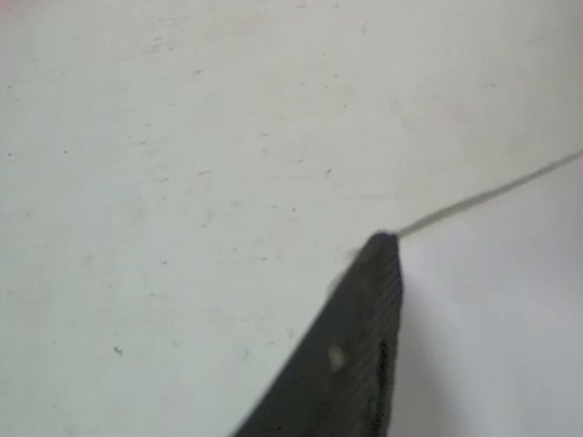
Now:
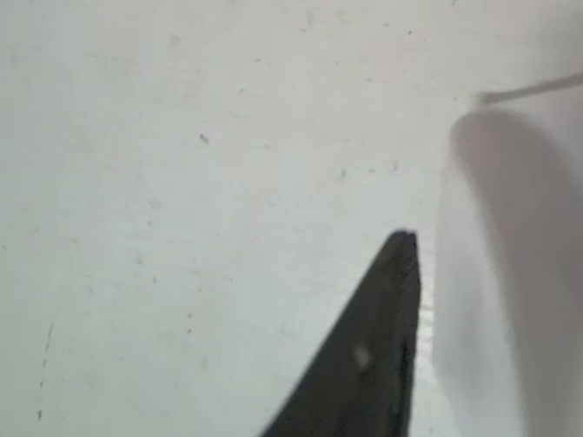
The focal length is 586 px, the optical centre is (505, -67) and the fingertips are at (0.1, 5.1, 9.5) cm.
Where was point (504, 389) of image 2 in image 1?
out of view
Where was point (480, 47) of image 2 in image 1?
[350, 210]
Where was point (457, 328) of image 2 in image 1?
out of view
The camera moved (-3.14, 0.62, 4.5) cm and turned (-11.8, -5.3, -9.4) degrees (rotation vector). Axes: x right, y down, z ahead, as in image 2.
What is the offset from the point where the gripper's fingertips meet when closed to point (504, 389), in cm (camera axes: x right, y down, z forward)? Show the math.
In image 1: out of view, so can't triangulate
Depth ≈ 10.6 cm
Right of the camera ≈ 0.0 cm
Down from the camera ≈ 7.7 cm
From the fingertips = (right, down, depth) - fingertips = (0.0, 7.7, 10.6) - (0.1, 5.1, 9.5) = (-0.1, 2.6, 1.1) cm
Between the fingers? no
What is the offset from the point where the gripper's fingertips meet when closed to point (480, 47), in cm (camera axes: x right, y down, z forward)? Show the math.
In image 1: (350, 210)
Lens distortion: small
Corrected for the turn = (350, 210) rotated by (11.8, 5.3, 9.4) degrees = (385, 48)
Shift in x = 385 - 480 = -95 px
Pixels from centre = 385 - 505 = -120 px
Depth = (focal length * move right - pixels from centre * move ahead) / shift = (586 * (-3.14) - (-120) * 4.5) / (-95) = (-1840.04 - (-540)) / (-95) = -1300.04 / (-95) = 13.7 cm
Right of the camera ≈ -0.6 cm
Down from the camera ≈ 2.5 cm
From the fingertips = (right, down, depth) - fingertips = (-0.6, 2.5, 13.7) - (0.1, 5.1, 9.5) = (-0.7, -2.6, 4.2) cm
Between the fingers? no
